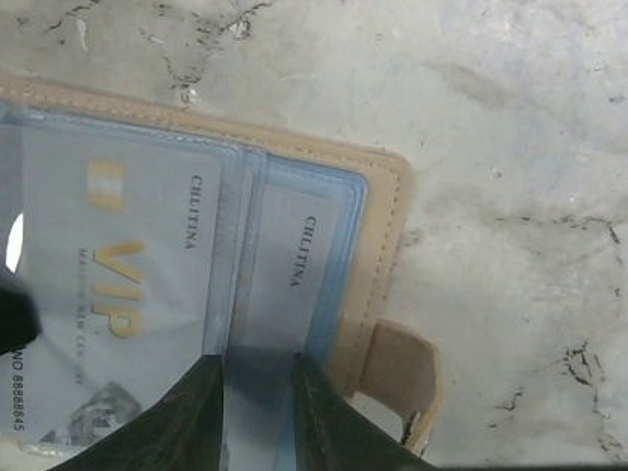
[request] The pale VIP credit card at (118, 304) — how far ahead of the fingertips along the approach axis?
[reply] 0.013 m
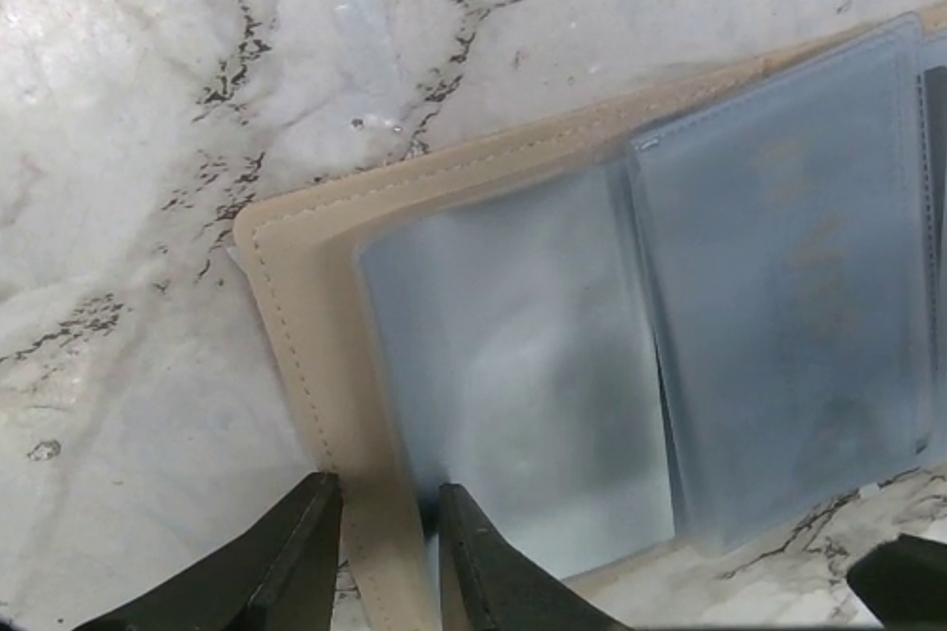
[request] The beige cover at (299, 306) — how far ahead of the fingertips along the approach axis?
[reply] 0.020 m
